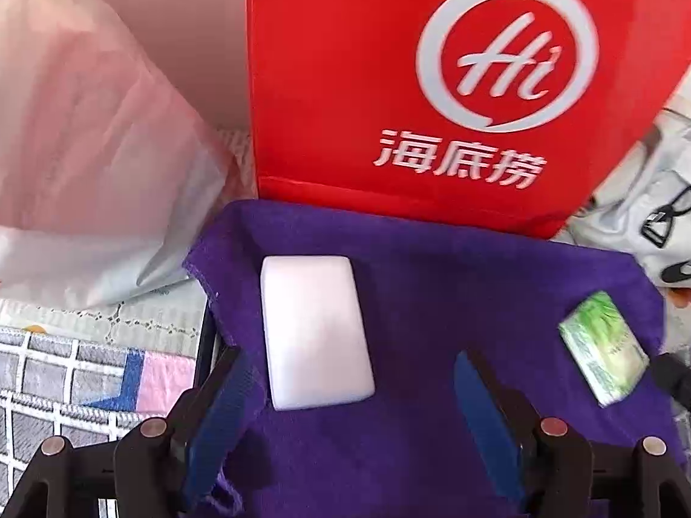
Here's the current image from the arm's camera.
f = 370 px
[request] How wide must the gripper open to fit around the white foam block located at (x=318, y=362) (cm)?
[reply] Around 5.1 cm across.
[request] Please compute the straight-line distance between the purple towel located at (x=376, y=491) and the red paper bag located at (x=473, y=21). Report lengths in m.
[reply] Roughly 0.232 m in a straight line.
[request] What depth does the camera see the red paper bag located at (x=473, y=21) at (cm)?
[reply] I'd estimate 12.1 cm.
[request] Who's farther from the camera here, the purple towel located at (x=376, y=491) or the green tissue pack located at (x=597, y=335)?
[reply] It would be the green tissue pack.
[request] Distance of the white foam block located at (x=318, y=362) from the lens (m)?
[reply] Its depth is about 0.179 m.
